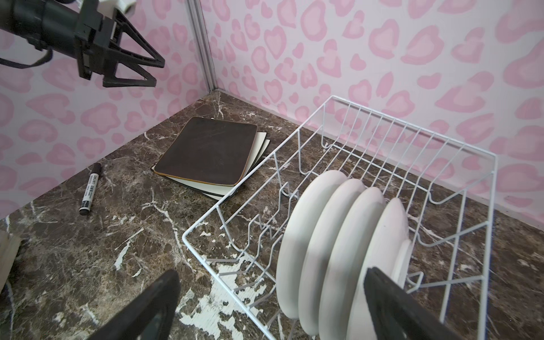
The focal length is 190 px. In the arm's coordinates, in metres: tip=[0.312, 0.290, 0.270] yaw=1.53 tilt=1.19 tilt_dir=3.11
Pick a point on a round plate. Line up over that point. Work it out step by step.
Round plate: at (318, 193)
Going straight down, the gripper lands at: (273, 327)
Error right in the image: about 0.056 m
Error up in the image: about 0.101 m
Image right, in the arm's axes = (cos(yaw), sin(yaw)) = (cos(1.53), sin(1.53)) = (0.041, 0.999)
Image up, in the arm's axes = (-sin(yaw), cos(yaw)) = (-0.999, 0.041)
Move = error right * image right + error up * image up = 0.056 * (0.041, 0.999) + 0.101 * (-0.999, 0.041) = (-0.099, 0.060) m
Goal = tip + move = (0.312, 0.290) + (-0.099, 0.060) = (0.213, 0.350) m
Distance to move = sqrt((-0.099)^2 + 0.060^2) = 0.116 m
Lined up to begin with (within 0.02 m)? 0.116 >= 0.02, so no
